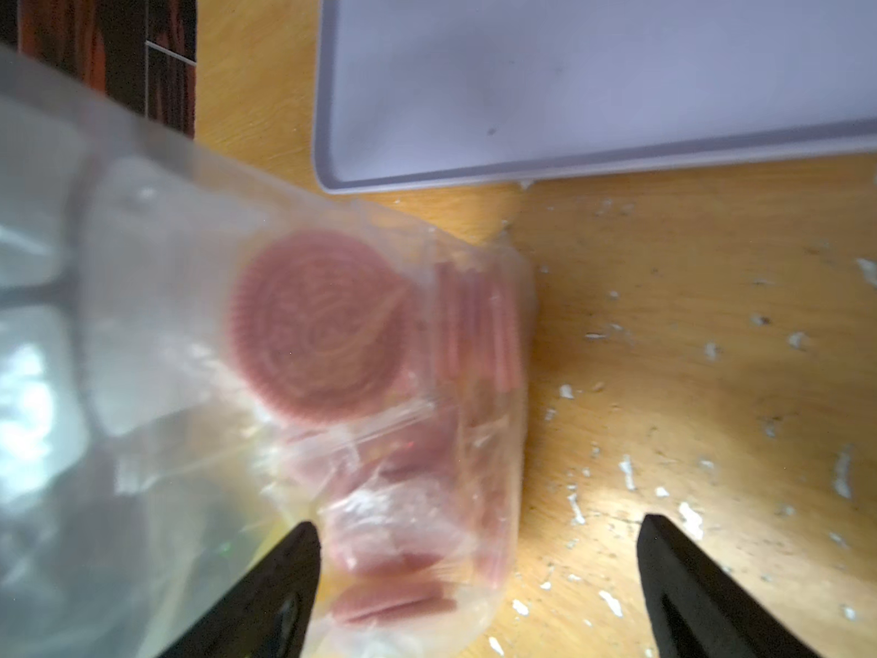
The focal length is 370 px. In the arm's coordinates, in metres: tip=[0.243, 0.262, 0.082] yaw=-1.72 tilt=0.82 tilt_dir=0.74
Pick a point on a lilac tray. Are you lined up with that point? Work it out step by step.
Lilac tray: pixel (464, 90)
Spot straight below the gripper: (592, 462)
Error right in the picture ≈ -0.066 m
Error up in the picture ≈ 0.167 m
Picture right, in the arm's axes = (cos(yaw), sin(yaw)) = (cos(-1.72), sin(-1.72)) = (-0.149, -0.989)
Picture up, in the arm's axes = (-sin(yaw), cos(yaw)) = (0.989, -0.149)
Move = error right × picture right + error up × picture up = -0.066 × (-0.149, -0.989) + 0.167 × (0.989, -0.149) = (0.175, 0.040) m
Goal = tip + move = (0.243, 0.262) + (0.175, 0.040) = (0.418, 0.302) m
Length of the move = √(0.175² + 0.040²) = 0.180 m
Lined up (within 0.02 m)? 0.180 ≥ 0.02, so no
